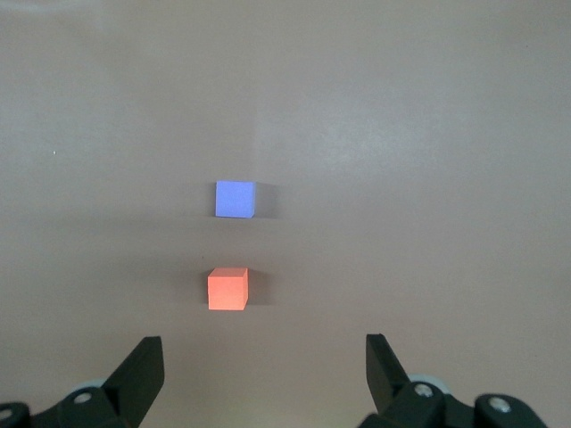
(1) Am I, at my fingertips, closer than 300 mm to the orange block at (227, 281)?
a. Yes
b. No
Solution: b.
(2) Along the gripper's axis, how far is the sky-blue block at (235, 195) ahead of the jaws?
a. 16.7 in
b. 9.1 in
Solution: a.
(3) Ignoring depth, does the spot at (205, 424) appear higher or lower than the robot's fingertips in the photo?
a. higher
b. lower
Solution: b.
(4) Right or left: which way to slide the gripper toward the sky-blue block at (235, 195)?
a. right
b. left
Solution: b.
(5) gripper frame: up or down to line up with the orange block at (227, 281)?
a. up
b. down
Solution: b.
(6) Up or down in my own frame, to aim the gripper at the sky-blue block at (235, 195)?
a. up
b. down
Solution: a.
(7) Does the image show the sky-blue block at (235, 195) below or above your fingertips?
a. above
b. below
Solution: a.
